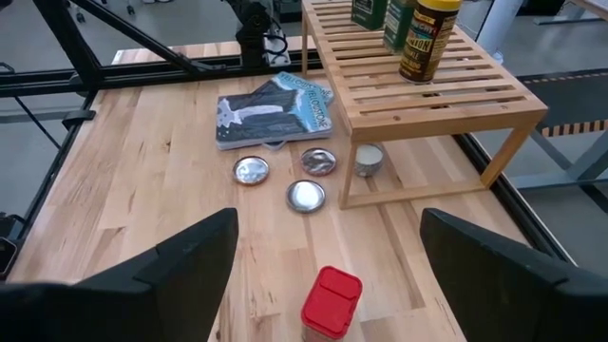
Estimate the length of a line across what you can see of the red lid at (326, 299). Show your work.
True size ≈ 4.7 cm
Edge pixels: (310, 293), (353, 311)
Size in the image = √((353 - 310)² + (311 - 293)²) = 47 px
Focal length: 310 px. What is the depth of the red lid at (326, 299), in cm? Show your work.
Depth = focal length × true size / size in the image = 310 × 4.7 / 47 = 31.0 cm
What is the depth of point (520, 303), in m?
0.066
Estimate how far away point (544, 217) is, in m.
1.380
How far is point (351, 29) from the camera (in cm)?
52.4
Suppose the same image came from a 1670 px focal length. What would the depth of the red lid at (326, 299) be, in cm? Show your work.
Depth = focal length × true size / size in the image = 1670 × 4.7 / 47 = 167.0 cm
